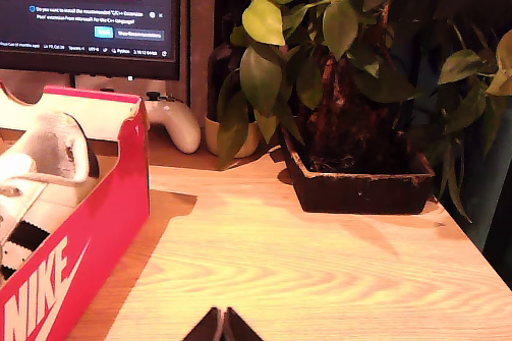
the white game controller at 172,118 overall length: 73 mm.
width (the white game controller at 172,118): 37 mm.
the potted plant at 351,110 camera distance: 463 mm.
